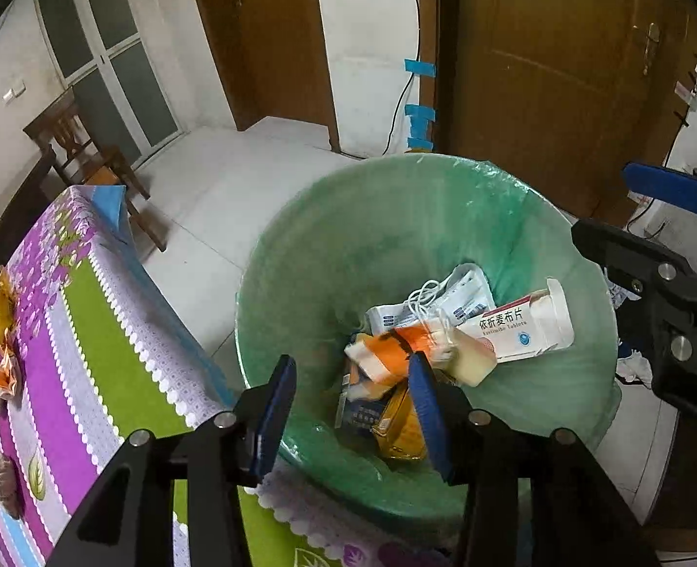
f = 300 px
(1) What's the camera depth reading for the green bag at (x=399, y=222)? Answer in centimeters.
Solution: approx. 28.4 centimetres
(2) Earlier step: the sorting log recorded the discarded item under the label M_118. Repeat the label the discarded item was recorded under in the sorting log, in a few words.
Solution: M_118
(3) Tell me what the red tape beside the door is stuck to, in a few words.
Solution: The tape is blue, stuck to the wall and door frame.
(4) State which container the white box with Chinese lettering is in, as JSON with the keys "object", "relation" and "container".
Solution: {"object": "white box with Chinese lettering", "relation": "in", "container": "trash bin"}
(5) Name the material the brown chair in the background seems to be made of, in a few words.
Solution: Wood
